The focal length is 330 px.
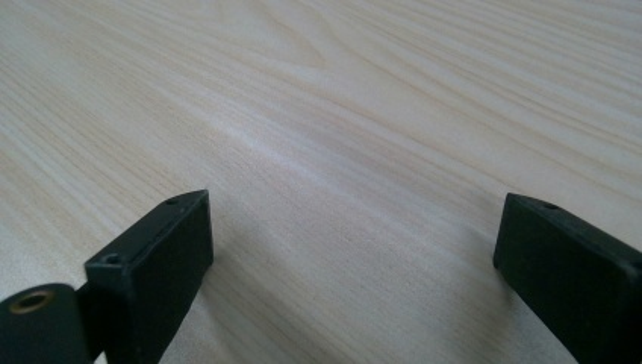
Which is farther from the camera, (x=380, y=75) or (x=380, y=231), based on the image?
(x=380, y=75)

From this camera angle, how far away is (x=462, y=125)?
12.5 cm

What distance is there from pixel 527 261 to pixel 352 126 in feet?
0.24

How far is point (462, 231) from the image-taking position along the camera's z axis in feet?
0.34

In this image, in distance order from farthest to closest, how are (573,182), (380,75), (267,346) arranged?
(380,75) → (573,182) → (267,346)

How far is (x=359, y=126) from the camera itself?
0.12 metres

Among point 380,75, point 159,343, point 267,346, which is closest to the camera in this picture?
point 159,343

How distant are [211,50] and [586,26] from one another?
0.562ft

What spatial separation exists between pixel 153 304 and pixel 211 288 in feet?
0.13

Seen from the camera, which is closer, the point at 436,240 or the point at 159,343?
the point at 159,343

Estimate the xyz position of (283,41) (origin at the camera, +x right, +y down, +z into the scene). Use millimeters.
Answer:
(-16, -63, 146)

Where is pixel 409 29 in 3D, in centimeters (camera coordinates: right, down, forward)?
(4.1, -7.0, 15.0)

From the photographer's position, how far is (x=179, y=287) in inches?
2.79

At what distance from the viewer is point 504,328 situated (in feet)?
0.30

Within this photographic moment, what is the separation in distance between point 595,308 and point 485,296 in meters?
0.04

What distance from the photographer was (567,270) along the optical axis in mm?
67

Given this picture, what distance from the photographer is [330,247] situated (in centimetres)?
10.3

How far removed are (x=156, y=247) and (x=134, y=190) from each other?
6.3 centimetres

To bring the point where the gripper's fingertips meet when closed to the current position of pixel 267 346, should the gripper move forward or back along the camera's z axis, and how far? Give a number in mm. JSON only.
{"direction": "back", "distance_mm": 22}

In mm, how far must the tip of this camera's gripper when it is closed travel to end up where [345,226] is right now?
8

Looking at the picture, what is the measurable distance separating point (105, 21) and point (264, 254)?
0.14 meters

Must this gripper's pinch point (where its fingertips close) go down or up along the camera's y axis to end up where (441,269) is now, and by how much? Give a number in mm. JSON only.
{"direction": "down", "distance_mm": 18}

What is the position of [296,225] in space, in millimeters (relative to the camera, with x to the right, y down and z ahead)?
(-8, 14, 107)

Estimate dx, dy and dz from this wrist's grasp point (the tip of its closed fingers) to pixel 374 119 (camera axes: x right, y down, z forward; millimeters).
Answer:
(12, -33, 14)

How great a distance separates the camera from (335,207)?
0.11m

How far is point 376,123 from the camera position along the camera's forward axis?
125 millimetres

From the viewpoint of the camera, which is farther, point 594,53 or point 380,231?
point 594,53
